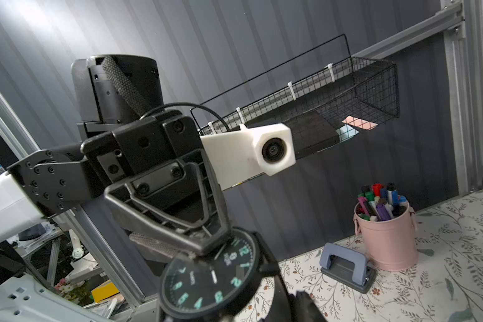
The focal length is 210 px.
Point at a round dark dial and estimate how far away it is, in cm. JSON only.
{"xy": [203, 282], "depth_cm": 7.4}
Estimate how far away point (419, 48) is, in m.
0.468
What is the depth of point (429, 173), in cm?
55.7
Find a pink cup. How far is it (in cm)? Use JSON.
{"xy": [387, 237], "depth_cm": 39.1}
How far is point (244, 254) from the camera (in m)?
0.076
